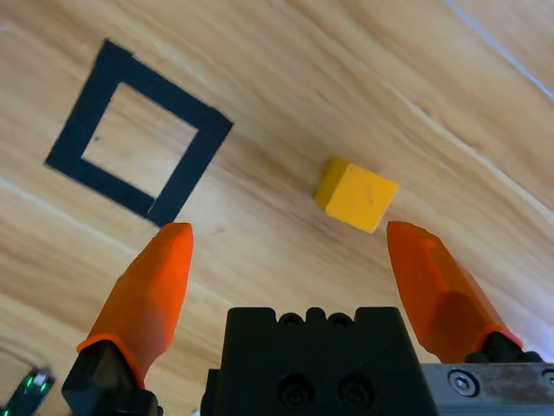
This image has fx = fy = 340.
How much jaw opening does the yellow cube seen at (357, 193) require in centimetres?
Close to 5.3cm.
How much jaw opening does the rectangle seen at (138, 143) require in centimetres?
Close to 10.1cm.
